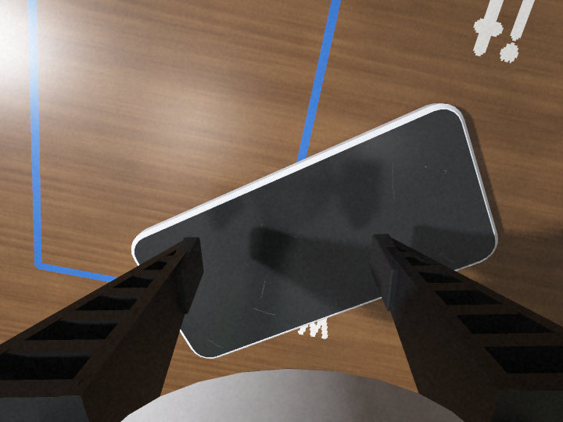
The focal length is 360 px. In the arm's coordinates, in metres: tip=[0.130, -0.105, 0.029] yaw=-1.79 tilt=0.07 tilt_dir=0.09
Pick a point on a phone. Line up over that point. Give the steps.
Phone: at (325, 227)
Where the gripper would land: (286, 231)
Error right in the picture ≈ 0.017 m
Error up in the picture ≈ 0.002 m
Picture right, in the arm's axes = (cos(yaw), sin(yaw)) = (cos(-1.79), sin(-1.79)) = (-0.217, -0.976)
Picture up, in the arm's axes = (-sin(yaw), cos(yaw)) = (0.976, -0.217)
Move = error right × picture right + error up × picture up = 0.017 × (-0.217, -0.976) + 0.002 × (0.976, -0.217) = (-0.002, -0.017) m
New position = tip + move = (0.130, -0.105) + (-0.002, -0.017) = (0.128, -0.122) m
Length of the move = √((-0.002)² + (-0.017)²) = 0.017 m
Lined up before the move (within 0.02 m)? 0.017 < 0.02, so yes
